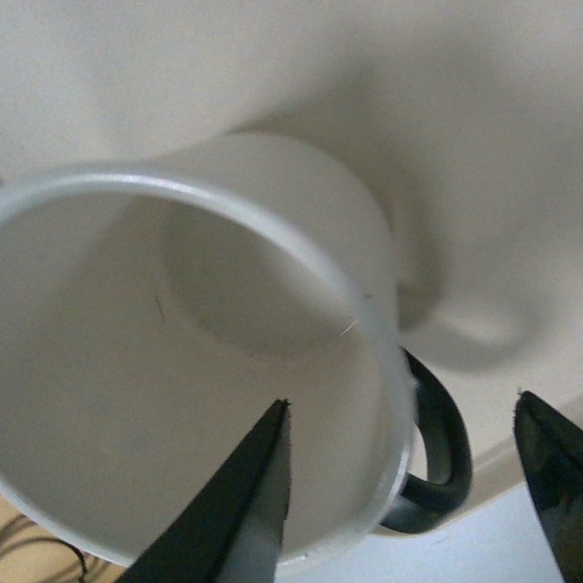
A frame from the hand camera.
### Are the gripper fingertips closer than 6.5cm to the handle? (yes/no)
yes

